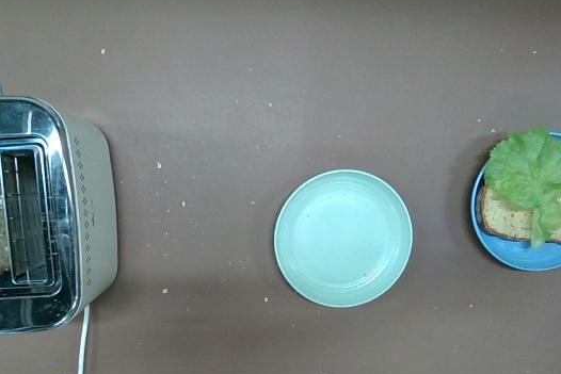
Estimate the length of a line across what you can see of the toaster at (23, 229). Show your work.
Physical size ≈ 24.1 cm
Opposite edges: (8, 96), (35, 330)
Size in pixels = √((35 - 8)² + (330 - 96)²) = 236 px
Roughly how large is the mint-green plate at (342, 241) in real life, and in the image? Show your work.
Physical size ≈ 19.7 cm
Opposite edges: (274, 238), (412, 238)
Size in pixels = 412 - 274 = 138 px
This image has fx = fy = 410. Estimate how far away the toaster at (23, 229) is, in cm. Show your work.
Depth = focal length × physical size / size in pixels = 410 × 24.1 / 236 = 41.9 cm
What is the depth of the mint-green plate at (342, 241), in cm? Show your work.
Depth = focal length × physical size / size in pixels = 410 × 19.7 / 138 = 58.5 cm
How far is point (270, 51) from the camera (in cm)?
58.0
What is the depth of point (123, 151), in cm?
59.4
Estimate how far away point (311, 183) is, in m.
0.585
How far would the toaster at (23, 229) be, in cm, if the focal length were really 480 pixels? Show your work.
Depth = focal length × physical size / size in pixels = 480 × 24.1 / 236 = 49.0 cm
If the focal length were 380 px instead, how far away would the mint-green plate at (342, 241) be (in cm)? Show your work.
Depth = focal length × physical size / size in pixels = 380 × 19.7 / 138 = 54.2 cm
